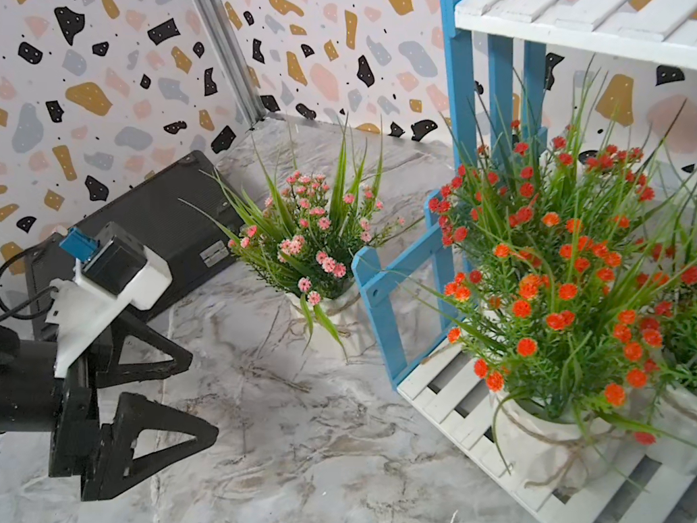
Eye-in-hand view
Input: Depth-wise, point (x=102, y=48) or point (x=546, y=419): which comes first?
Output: Point (x=546, y=419).
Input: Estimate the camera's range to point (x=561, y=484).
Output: Around 310 mm.
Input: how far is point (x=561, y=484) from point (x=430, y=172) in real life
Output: Around 418 mm.
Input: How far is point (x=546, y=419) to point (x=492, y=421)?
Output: Around 87 mm.
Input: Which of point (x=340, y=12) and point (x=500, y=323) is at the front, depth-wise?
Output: Point (x=500, y=323).
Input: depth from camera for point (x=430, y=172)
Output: Around 636 mm.
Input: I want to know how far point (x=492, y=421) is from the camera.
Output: Around 367 mm.
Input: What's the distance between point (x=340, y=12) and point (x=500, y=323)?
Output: Around 536 mm.
